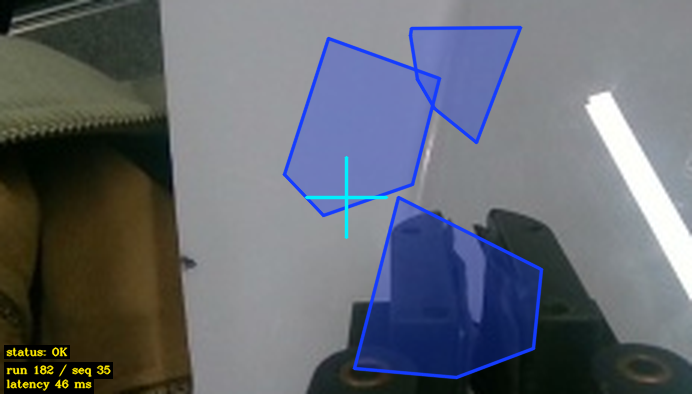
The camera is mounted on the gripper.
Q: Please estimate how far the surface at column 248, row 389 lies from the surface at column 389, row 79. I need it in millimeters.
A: 86 mm
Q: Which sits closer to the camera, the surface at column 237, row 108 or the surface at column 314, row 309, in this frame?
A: The surface at column 314, row 309
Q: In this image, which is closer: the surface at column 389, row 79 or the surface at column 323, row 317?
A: The surface at column 323, row 317
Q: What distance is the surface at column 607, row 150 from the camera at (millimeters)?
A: 150 mm
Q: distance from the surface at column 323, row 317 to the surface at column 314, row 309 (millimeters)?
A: 3 mm
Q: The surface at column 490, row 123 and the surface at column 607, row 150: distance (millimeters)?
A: 29 mm
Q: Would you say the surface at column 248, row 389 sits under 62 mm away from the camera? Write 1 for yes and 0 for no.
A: 0
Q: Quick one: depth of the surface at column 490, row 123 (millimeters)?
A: 162 mm
